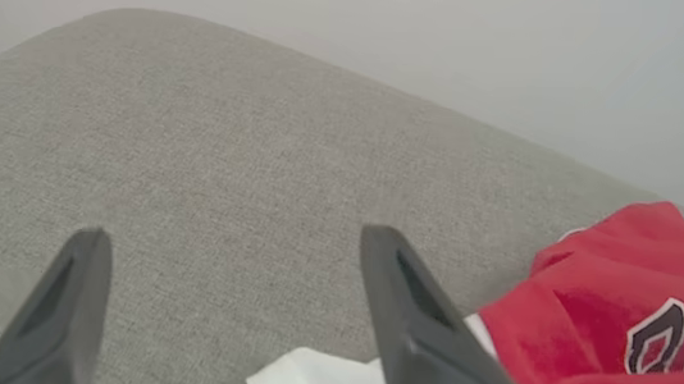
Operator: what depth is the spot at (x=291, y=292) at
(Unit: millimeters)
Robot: 272
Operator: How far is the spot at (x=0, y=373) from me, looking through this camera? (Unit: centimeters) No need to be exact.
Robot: 7
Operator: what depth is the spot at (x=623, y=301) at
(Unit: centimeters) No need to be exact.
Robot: 23
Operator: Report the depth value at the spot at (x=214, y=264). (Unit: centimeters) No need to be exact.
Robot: 27
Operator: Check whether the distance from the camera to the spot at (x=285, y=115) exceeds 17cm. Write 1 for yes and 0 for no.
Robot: 1
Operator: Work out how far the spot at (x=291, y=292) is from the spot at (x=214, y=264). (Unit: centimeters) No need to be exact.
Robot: 4
